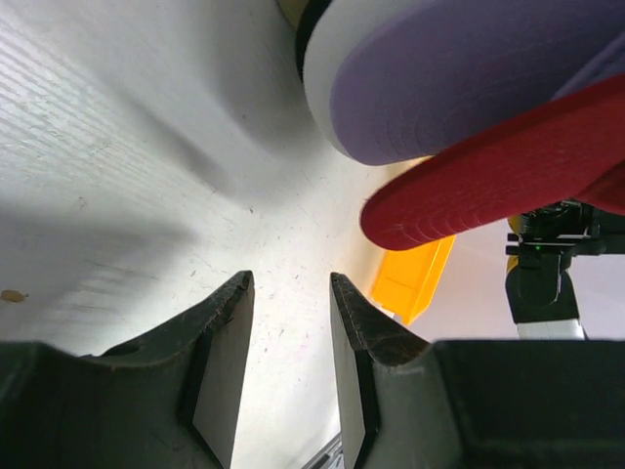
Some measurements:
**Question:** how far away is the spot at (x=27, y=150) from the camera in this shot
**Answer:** approximately 9 cm

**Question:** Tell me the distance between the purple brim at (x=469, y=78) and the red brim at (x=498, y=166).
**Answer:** approximately 3 cm

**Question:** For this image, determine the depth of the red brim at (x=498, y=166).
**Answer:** approximately 10 cm

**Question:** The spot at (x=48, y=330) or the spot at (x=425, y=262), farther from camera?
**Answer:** the spot at (x=425, y=262)

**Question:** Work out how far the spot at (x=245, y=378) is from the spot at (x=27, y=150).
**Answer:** approximately 20 cm

